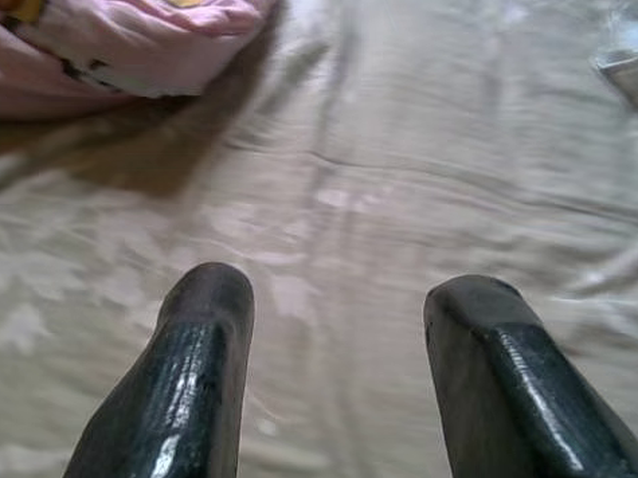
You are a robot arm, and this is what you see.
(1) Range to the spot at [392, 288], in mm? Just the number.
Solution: 385
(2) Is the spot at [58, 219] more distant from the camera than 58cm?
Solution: no
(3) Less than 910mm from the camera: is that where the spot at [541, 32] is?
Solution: yes
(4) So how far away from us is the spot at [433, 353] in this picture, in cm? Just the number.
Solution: 10.3
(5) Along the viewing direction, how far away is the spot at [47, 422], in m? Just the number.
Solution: 0.286
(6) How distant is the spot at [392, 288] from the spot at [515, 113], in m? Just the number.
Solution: 0.249
